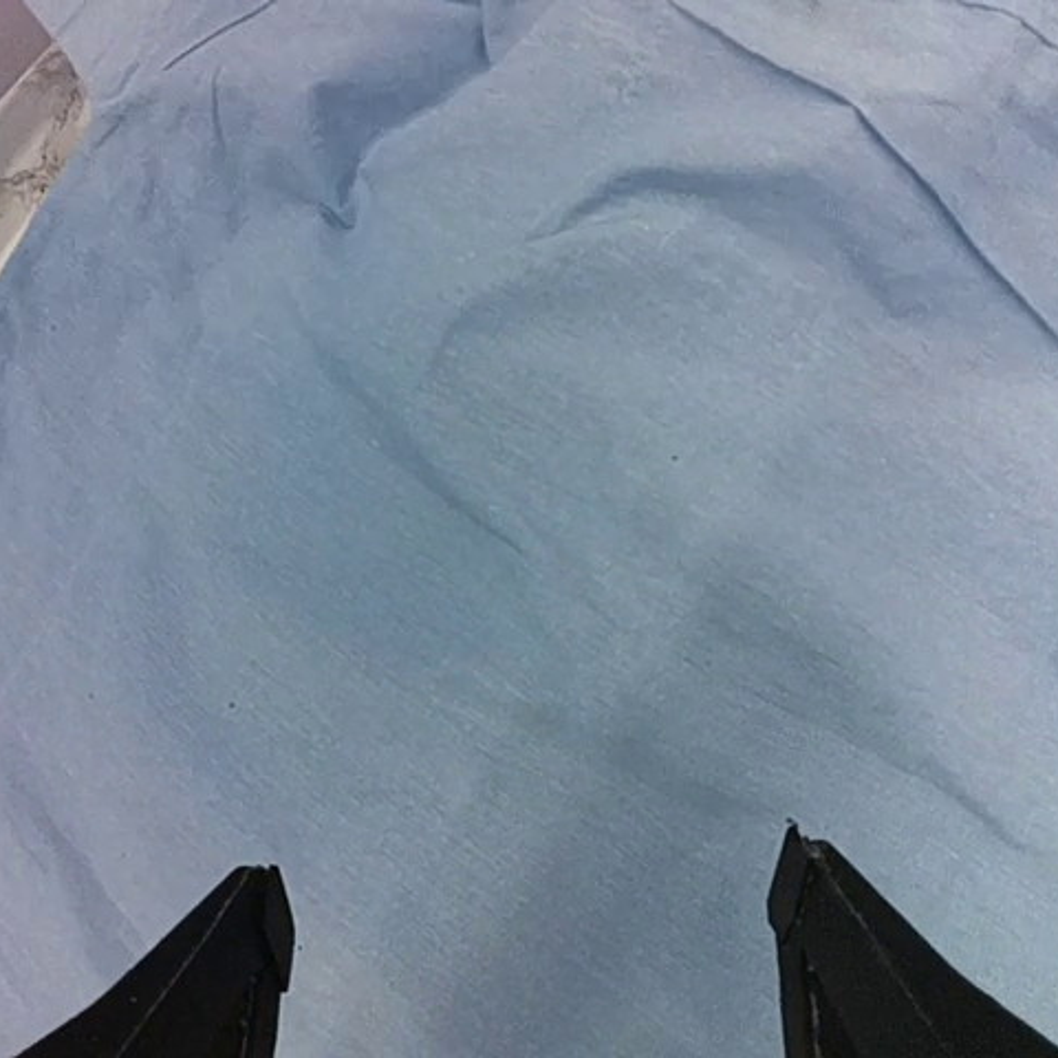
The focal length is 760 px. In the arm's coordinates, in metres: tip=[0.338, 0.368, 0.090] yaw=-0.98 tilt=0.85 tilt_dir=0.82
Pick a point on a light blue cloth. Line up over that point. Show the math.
Light blue cloth: pixel (508, 457)
Where the gripper would land: (595, 861)
Error right in the image: about -0.019 m
Error up in the image: about 0.103 m
Image right, in the arm's axes = (cos(yaw), sin(yaw)) = (cos(-0.98), sin(-0.98)) = (0.557, -0.830)
Image up, in the arm's axes = (-sin(yaw), cos(yaw)) = (0.830, 0.557)
Move = error right * image right + error up * image up = -0.019 * (0.557, -0.830) + 0.103 * (0.830, 0.557) = (0.075, 0.073) m
Target = tip + move = (0.338, 0.368) + (0.075, 0.073) = (0.413, 0.441) m
Distance to move = sqrt(0.075^2 + 0.073^2) = 0.105 m
Lined up to begin with (within 0.02 m)? 0.105 >= 0.02, so no
